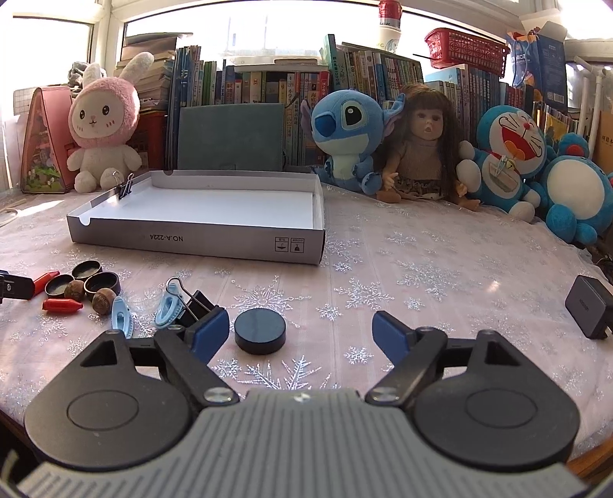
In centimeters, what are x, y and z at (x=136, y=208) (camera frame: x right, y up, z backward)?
(-23.9, 5.0, -36.1)

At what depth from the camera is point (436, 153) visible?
48.3 centimetres

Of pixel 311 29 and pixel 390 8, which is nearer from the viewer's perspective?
pixel 390 8

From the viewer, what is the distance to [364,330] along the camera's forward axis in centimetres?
19.5

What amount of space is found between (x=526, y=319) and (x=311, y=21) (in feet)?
2.85

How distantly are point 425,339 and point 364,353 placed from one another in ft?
0.33

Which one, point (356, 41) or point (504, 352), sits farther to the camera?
point (356, 41)

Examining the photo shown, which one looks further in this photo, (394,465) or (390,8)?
(390,8)

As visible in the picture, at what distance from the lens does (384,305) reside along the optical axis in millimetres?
222

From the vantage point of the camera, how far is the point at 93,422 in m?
0.04

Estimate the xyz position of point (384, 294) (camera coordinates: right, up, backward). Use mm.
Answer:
(70, -43, -234)

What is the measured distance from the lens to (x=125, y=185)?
0.37 meters

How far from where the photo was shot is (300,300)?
220 millimetres

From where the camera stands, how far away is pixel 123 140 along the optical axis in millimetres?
468

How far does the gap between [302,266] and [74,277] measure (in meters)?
0.22

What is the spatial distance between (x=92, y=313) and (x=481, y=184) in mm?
624

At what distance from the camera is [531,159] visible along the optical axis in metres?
0.42
